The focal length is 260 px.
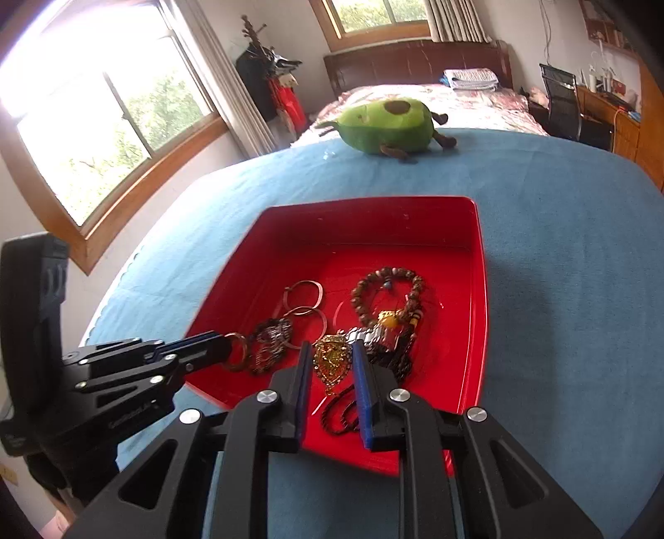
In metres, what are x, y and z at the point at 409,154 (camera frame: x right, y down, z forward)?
(0.139, -0.230, 0.401)

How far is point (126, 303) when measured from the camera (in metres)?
0.439

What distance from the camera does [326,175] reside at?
17.38 inches

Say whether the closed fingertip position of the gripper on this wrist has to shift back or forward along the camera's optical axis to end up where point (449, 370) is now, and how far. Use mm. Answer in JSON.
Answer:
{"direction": "forward", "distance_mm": 54}

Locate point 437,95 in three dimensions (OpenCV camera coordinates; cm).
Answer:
(80.8, -144.5, 144.2)

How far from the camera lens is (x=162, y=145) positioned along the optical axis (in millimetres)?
1245

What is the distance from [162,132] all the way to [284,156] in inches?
54.13

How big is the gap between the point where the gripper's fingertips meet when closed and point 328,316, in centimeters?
12.6

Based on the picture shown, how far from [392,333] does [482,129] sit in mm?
500

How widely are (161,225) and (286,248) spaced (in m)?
0.580

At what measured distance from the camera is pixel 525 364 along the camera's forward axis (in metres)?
0.159

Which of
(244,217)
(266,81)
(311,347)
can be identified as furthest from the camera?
(266,81)

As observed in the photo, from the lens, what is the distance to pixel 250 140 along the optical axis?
165.9cm

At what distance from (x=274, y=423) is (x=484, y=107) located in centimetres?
204.9

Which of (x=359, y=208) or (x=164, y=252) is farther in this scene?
(x=164, y=252)

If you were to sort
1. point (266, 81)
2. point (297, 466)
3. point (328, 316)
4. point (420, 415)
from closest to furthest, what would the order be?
point (420, 415)
point (297, 466)
point (328, 316)
point (266, 81)

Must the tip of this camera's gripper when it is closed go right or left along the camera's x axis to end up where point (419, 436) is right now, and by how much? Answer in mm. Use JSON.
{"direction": "right", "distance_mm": 23}

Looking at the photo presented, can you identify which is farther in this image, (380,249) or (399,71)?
(399,71)

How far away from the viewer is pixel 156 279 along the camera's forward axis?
44.1 centimetres

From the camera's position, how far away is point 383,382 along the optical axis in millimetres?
89

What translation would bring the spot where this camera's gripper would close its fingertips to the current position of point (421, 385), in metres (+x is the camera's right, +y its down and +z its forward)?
(0.071, 0.046, 0.055)

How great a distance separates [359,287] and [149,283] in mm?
458

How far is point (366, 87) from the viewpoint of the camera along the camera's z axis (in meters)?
1.805

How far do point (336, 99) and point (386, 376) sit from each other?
2.773 m

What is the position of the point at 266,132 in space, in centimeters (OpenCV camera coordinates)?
(-53.8, -123.4, 177.3)

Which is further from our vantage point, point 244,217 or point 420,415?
point 244,217

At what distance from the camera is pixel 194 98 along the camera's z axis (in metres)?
1.362
